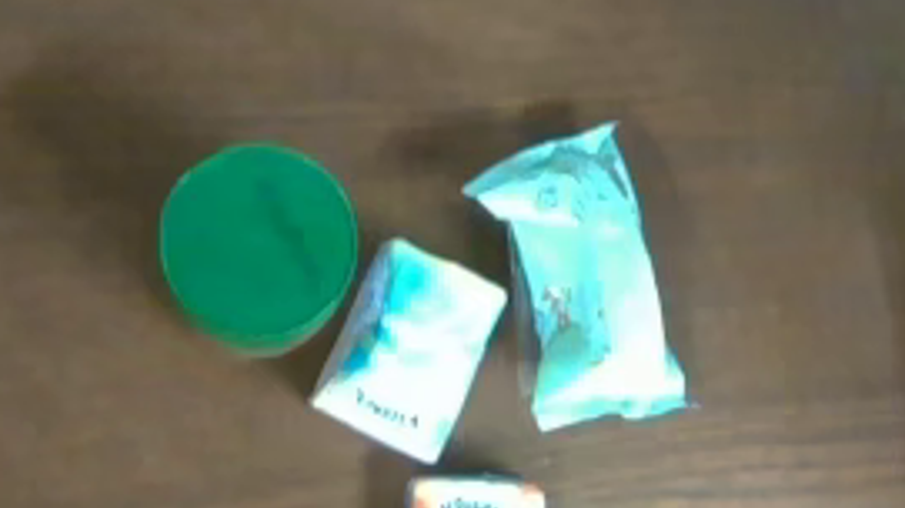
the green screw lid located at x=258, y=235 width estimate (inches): 2.5
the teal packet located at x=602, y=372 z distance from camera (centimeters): 41.2
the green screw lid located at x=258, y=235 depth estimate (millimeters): 362
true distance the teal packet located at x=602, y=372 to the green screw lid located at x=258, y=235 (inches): 5.5
